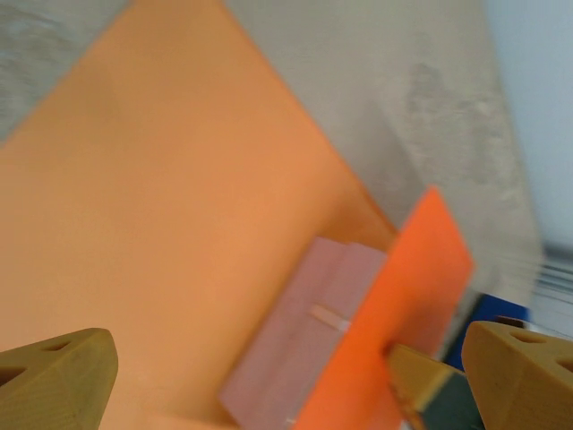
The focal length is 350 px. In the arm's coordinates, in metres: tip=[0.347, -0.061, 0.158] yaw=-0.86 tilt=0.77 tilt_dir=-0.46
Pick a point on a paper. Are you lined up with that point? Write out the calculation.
Paper: pixel (153, 206)
Where the gripper would land if it went straight down: (122, 239)
Error right in the image ≈ 0.019 m
Error up in the image ≈ 0.017 m
Image right, in the arm's axes = (cos(yaw), sin(yaw)) = (cos(-0.86), sin(-0.86)) = (0.652, -0.758)
Image up, in the arm's axes = (-sin(yaw), cos(yaw)) = (0.758, 0.652)
Move = error right × image right + error up × image up = 0.019 × (0.652, -0.758) + 0.017 × (0.758, 0.652) = (0.025, -0.003) m
New position = tip + move = (0.347, -0.061) + (0.025, -0.003) = (0.372, -0.064) m
Distance to move = √(0.025² + (-0.003)²) = 0.025 m
Lined up (within 0.02 m)? 0.025 ≥ 0.02, so no
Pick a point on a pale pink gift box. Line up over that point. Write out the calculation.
Pale pink gift box: pixel (300, 354)
Where the gripper would land if it went straight down: (122, 239)
Error right in the image ≈ 0.094 m
Error up in the image ≈ -0.087 m
Image right, in the arm's axes = (cos(yaw), sin(yaw)) = (cos(-0.86), sin(-0.86)) = (0.652, -0.758)
Image up, in the arm's axes = (-sin(yaw), cos(yaw)) = (0.758, 0.652)
Move = error right × image right + error up × image up = 0.094 × (0.652, -0.758) + (-0.087) × (0.758, 0.652) = (-0.005, -0.128) m
New position = tip + move = (0.347, -0.061) + (-0.005, -0.128) = (0.342, -0.189) m
Distance to move = √((-0.005)² + (-0.128)²) = 0.128 m
Lined up before moving (within 0.02 m)? 0.128 ≥ 0.02, so no
